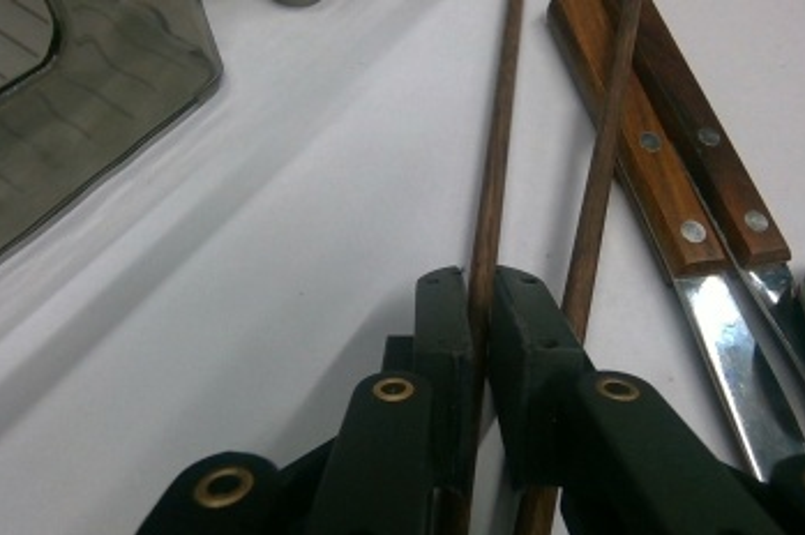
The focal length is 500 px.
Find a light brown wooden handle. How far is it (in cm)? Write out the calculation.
Pixel: (723, 178)
Edge pixels: (679, 151), (722, 128)
Size in the image = √((722 - 679)² + (151 - 128)²) = 49 px
Real size ≈ 1.3 cm
Depth = focal length · real size / size in the image = 500 · 1.3 / 49 = 13.3 cm
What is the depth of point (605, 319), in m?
0.119
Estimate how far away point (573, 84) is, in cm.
15.1
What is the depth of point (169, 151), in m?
0.129
